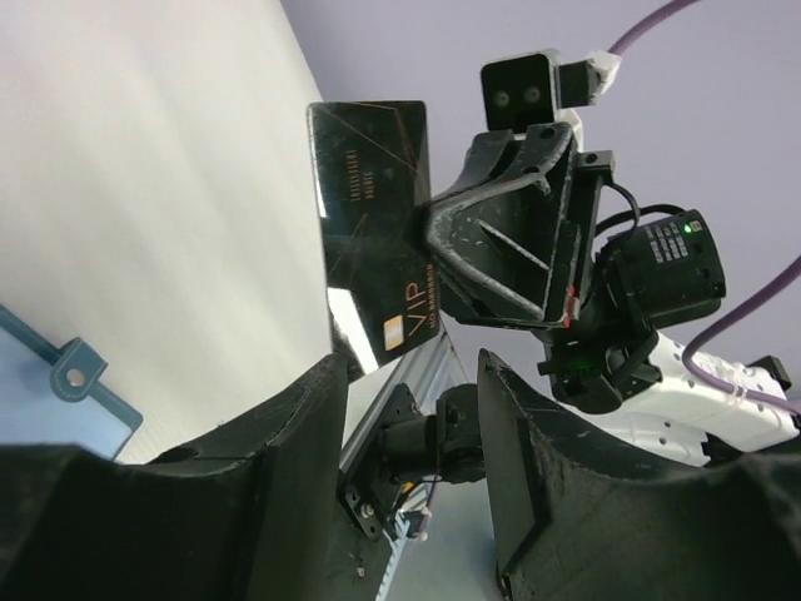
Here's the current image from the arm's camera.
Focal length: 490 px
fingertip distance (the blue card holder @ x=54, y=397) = 21.3 cm
